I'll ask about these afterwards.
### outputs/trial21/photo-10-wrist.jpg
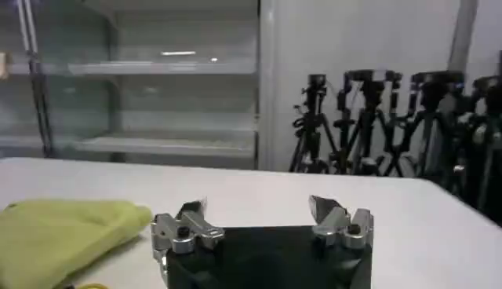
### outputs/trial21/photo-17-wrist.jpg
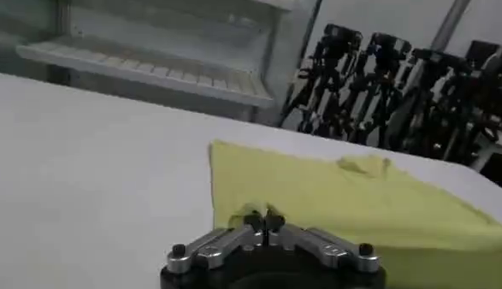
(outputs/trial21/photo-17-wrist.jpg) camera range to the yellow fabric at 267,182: 44 centimetres
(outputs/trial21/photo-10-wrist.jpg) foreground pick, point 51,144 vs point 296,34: point 51,144
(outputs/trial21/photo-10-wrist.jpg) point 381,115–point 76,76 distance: 149 centimetres
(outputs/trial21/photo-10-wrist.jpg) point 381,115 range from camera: 121 centimetres
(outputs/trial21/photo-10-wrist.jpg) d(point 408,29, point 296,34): 64 centimetres
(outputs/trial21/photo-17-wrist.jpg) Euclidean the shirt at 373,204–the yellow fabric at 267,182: 18 centimetres
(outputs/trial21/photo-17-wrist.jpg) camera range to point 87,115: 49 centimetres
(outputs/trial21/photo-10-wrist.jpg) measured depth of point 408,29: 147 centimetres
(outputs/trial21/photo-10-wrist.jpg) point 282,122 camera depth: 163 centimetres
